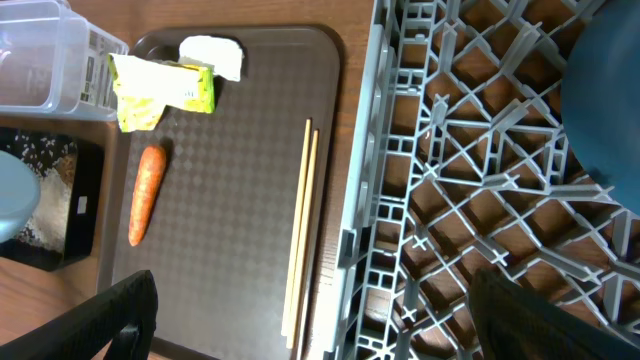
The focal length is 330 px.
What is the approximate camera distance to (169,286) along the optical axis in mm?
411

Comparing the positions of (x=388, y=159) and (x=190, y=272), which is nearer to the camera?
(x=388, y=159)

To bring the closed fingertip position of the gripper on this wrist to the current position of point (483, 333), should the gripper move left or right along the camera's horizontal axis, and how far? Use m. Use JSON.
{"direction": "right", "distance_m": 0.044}

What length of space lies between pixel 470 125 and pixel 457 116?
0.052ft

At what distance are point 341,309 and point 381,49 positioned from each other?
8.15 inches

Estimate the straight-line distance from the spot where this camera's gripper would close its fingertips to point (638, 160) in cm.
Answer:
23.0

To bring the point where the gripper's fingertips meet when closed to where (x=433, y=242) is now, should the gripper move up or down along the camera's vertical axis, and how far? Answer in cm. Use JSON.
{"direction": "down", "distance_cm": 2.7}

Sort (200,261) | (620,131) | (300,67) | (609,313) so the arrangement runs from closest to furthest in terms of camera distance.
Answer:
(620,131)
(609,313)
(300,67)
(200,261)

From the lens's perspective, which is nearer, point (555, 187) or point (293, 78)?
point (555, 187)

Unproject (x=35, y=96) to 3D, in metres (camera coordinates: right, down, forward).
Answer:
(-0.445, -0.129, 0.508)

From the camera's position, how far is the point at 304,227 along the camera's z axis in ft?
1.162

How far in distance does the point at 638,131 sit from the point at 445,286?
0.623 feet

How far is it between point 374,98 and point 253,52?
0.196m

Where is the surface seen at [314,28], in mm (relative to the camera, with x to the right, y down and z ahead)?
(-3, -167, 361)

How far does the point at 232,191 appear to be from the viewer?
1.276 feet

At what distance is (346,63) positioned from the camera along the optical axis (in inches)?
13.89

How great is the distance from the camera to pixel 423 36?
31.9 cm

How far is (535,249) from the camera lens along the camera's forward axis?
0.288 m

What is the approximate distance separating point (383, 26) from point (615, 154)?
0.185 metres

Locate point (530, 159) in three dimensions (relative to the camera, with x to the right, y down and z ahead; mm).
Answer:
(186, -17, 281)

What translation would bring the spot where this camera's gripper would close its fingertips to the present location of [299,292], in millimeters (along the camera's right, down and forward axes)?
(-19, 89, 258)

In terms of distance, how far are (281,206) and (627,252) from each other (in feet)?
1.031

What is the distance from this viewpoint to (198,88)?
14.66 inches

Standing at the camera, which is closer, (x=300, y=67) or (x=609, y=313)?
(x=609, y=313)

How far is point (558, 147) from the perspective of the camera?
0.282 m

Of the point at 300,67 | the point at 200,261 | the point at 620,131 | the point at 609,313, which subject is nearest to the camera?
the point at 620,131

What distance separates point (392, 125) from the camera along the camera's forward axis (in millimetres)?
333
